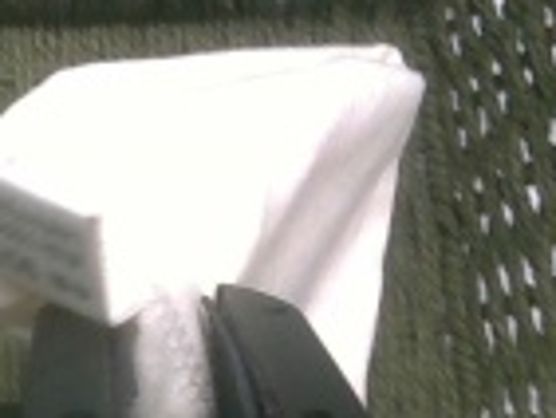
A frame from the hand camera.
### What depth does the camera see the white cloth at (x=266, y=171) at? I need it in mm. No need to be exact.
117

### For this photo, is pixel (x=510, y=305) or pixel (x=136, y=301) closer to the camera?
pixel (x=136, y=301)

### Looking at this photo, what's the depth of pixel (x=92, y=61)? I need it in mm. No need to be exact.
248

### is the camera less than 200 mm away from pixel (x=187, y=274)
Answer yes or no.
Yes.

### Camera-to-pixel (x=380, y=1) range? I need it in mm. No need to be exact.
279

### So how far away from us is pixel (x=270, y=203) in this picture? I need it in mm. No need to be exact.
117

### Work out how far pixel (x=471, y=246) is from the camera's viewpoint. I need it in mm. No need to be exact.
254

